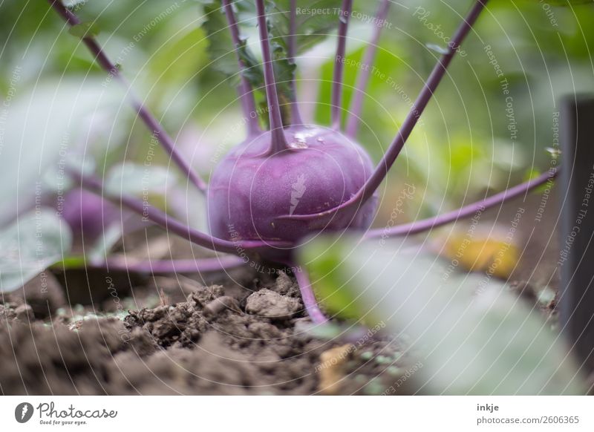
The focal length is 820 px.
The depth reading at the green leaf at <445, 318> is 13.6 inches.
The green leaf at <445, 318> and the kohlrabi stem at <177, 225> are 4.8 inches apart.
